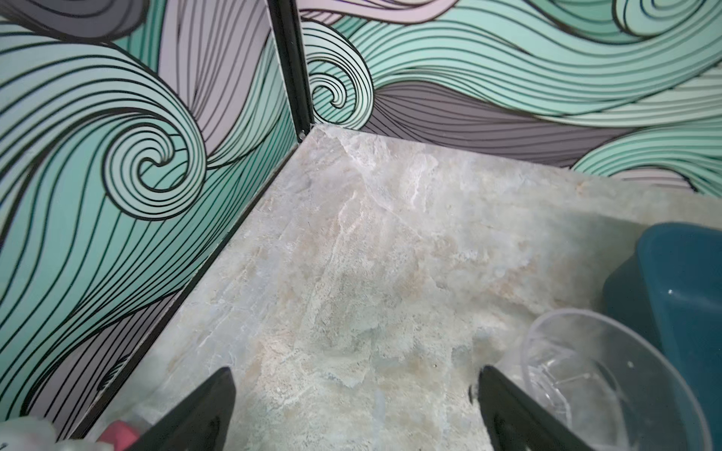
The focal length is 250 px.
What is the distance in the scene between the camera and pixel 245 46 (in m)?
0.335

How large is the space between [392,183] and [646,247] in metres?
0.252

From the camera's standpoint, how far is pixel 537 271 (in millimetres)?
274

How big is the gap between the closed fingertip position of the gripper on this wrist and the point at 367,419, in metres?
0.141

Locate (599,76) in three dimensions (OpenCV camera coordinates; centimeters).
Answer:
(30.1, -18.0, 31.2)

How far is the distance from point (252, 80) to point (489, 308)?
408 millimetres

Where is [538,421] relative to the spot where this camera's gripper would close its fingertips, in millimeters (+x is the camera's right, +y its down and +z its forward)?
(49, -4, -28)

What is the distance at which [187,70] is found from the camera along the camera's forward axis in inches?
10.69

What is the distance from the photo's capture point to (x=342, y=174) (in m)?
0.377

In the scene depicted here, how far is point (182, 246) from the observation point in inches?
12.37

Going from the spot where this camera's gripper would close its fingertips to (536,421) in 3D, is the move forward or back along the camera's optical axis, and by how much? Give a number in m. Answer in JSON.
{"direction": "back", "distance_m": 0.027}

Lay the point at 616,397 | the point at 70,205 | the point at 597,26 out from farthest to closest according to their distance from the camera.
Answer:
the point at 597,26, the point at 70,205, the point at 616,397

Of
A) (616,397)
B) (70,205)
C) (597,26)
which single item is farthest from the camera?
(597,26)

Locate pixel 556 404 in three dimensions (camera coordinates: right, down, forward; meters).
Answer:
(0.155, 0.125, 0.195)

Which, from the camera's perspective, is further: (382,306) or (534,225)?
(534,225)

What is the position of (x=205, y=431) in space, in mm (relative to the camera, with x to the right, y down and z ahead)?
(-45, 56, 76)

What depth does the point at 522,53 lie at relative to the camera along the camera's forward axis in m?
0.323

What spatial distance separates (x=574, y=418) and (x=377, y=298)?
6.70 inches

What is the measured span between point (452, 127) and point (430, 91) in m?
0.065

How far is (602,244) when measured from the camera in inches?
11.52

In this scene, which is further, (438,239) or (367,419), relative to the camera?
(438,239)

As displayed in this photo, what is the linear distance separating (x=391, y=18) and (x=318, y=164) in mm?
210

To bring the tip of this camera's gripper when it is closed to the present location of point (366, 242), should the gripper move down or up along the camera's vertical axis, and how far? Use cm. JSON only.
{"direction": "up", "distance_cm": 3.9}

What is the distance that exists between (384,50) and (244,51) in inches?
7.69

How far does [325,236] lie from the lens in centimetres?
31.2

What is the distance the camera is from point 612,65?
302 millimetres

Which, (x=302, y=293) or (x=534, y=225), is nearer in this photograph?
(x=302, y=293)
